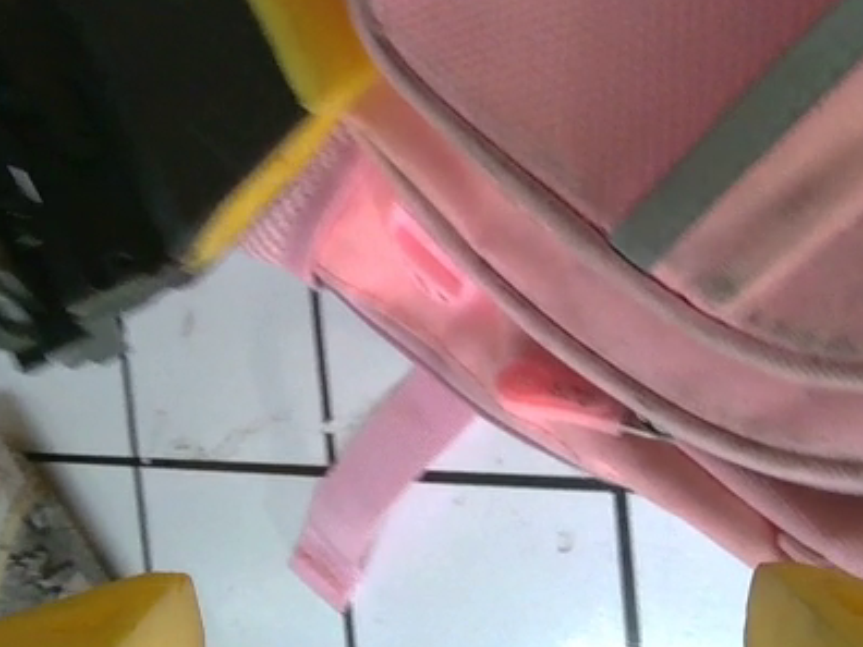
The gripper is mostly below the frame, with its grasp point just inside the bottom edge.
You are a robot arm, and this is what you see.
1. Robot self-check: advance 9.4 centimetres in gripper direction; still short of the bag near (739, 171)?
No
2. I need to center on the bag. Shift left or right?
Right
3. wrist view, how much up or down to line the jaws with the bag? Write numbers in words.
Up by three centimetres
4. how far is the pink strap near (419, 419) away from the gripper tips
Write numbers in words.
Seventeen centimetres
